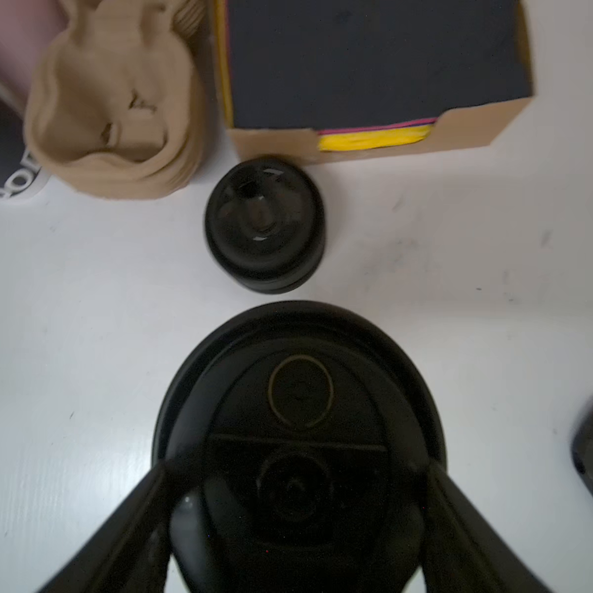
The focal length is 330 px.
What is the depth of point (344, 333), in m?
0.093
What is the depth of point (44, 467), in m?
0.260
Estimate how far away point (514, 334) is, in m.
0.260
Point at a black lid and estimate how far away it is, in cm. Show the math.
Position in the image: (266, 208)
Edges: (227, 271), (309, 179)
Apparent size = √((309 - 227)² + (271 - 179)²) = 123 px
Actual size ≈ 8.4 cm
Depth = focal length × actual size / apparent size = 330 × 8.4 / 123 = 22.5 cm
